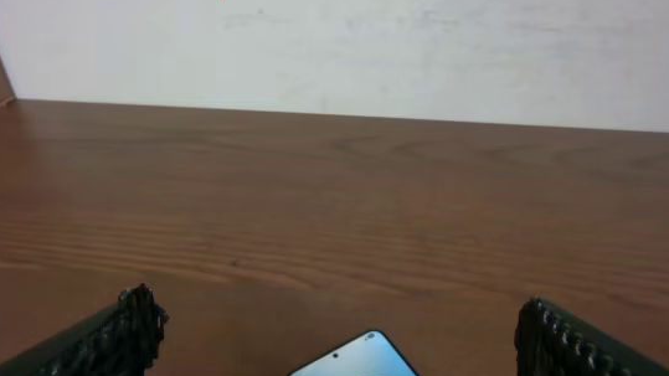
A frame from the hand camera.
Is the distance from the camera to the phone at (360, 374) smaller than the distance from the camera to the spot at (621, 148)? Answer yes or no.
Yes.
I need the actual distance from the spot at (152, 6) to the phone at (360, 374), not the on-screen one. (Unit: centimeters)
55cm.
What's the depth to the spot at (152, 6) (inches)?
22in.
